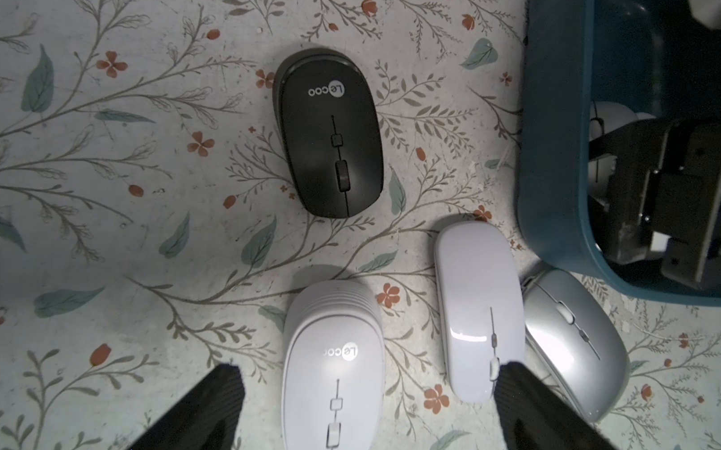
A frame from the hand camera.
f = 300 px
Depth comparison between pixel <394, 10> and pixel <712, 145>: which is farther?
Pixel <394, 10>.

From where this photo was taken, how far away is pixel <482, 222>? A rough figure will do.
Approximately 8 in.

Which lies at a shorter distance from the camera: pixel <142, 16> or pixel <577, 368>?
Pixel <142, 16>.

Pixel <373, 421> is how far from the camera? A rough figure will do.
Approximately 7 in.

